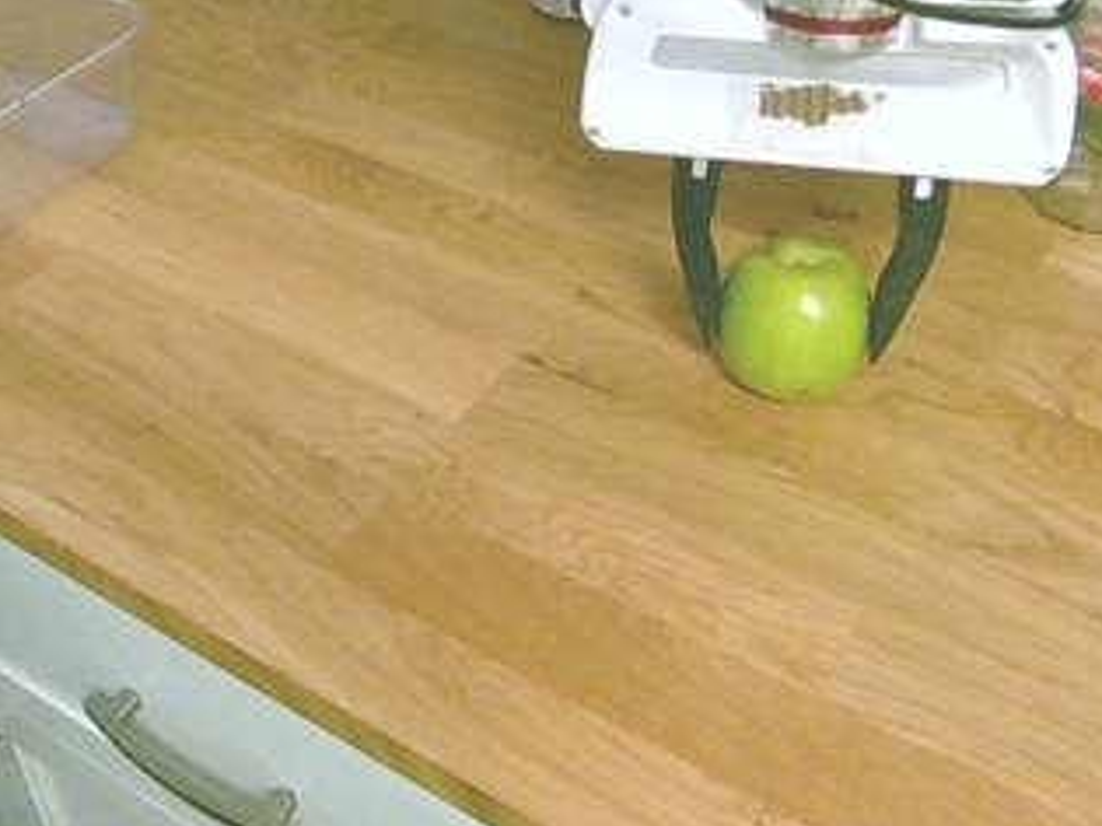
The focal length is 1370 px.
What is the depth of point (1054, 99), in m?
0.53
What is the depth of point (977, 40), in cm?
52.6
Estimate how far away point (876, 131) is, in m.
0.56
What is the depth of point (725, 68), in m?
0.56
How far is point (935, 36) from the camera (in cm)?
52.8
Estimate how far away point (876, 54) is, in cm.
54.4
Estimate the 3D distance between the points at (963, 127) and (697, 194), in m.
0.11
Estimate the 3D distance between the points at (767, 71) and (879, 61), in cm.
4.4
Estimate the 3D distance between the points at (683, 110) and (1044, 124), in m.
0.14
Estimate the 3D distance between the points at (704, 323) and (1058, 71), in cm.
18.8
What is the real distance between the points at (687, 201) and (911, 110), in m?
0.10
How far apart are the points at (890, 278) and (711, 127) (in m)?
0.10
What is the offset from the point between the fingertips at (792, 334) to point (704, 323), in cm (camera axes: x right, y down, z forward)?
-4.1, -0.5, -0.4
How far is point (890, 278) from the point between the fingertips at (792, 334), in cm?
5.7
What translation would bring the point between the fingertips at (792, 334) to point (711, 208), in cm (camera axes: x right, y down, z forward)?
-4.2, -5.6, -3.4
